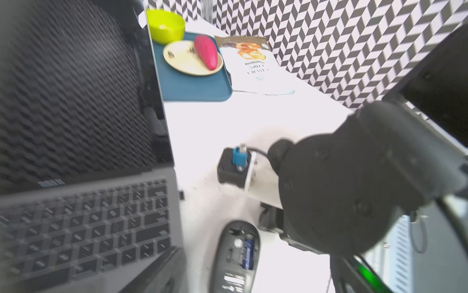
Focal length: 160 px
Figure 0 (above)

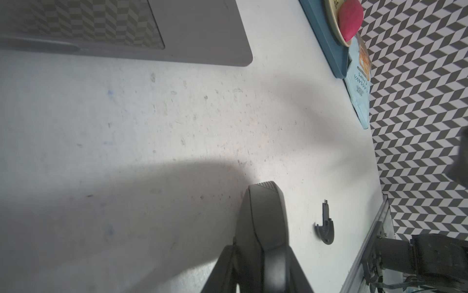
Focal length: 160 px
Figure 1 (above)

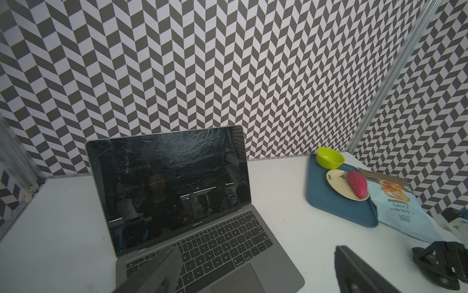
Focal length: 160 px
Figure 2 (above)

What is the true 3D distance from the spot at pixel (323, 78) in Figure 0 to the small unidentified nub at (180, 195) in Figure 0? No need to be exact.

Approximately 59 cm.

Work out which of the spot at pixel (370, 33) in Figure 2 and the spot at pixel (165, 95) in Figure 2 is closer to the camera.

The spot at pixel (165, 95) in Figure 2 is nearer.

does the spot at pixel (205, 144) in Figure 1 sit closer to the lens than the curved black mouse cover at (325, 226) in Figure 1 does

Yes

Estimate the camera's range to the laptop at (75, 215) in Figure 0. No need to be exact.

Its depth is about 21 cm.

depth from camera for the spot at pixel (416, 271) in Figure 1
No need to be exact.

Approximately 29 cm.

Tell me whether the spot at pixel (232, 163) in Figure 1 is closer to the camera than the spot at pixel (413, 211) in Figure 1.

Yes

